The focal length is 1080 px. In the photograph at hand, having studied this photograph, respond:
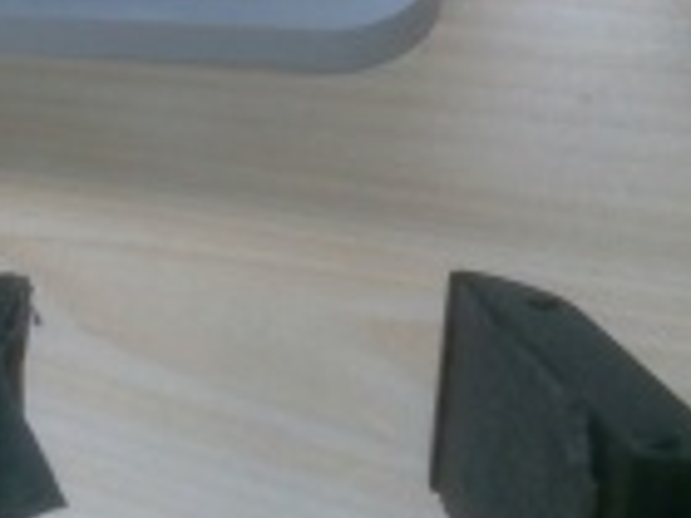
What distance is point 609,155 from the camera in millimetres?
221

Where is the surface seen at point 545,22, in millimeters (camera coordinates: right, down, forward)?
(41, -51, 245)

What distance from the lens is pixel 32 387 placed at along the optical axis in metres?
0.20

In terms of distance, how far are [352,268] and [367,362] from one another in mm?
21

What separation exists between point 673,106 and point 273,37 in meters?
0.08

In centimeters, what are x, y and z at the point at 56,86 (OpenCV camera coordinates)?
(-6.8, -4.1, 24.7)

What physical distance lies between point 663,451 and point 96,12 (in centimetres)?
19.8

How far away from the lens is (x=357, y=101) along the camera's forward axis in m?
0.24

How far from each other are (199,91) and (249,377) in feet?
0.25

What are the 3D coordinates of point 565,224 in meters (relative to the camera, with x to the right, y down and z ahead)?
(0.039, -0.006, 0.212)

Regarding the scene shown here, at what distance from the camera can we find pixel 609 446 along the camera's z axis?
7.7 cm

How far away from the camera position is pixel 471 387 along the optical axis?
0.325 ft

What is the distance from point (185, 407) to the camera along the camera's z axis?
19.3cm

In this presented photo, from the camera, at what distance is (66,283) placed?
211 mm

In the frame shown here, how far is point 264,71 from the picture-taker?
0.24 m

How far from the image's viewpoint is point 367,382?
0.19 metres

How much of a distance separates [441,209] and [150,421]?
7.0cm
